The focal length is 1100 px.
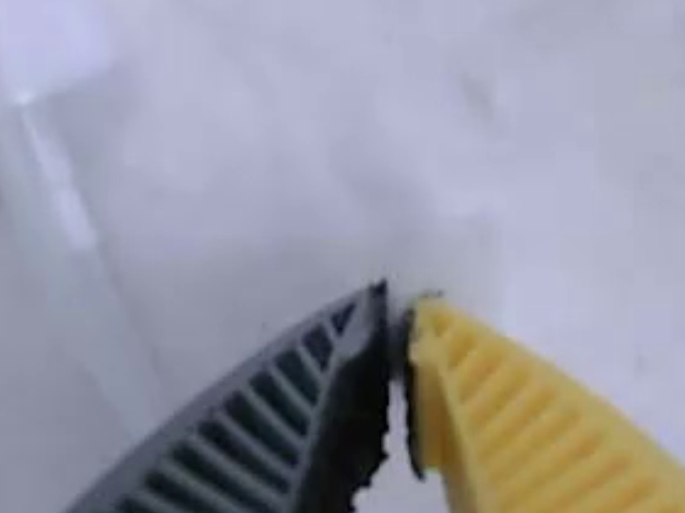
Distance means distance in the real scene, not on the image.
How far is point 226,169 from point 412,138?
0.022 meters

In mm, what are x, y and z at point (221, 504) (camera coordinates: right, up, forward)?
(-10, -21, 98)

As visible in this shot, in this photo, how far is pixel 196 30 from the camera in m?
0.125

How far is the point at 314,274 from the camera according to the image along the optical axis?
0.135 m

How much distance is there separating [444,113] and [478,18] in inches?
0.46

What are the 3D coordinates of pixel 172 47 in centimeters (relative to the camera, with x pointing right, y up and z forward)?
(-1.9, 2.4, 12.6)

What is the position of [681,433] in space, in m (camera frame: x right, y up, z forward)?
(0.042, -0.022, 0.137)

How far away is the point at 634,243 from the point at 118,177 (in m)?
0.061

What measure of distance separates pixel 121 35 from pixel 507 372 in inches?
2.26

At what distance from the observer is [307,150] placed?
0.129 meters

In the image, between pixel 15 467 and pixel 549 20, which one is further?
pixel 15 467

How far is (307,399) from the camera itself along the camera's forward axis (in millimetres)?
113

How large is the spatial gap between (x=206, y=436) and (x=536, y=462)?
31 millimetres

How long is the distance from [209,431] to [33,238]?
4.4 cm

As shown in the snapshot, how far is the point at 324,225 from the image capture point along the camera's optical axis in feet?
0.435

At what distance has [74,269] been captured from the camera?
0.140 metres

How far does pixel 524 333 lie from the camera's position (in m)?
0.135

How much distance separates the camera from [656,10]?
11.6 cm

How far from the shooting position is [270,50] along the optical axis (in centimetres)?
12.5
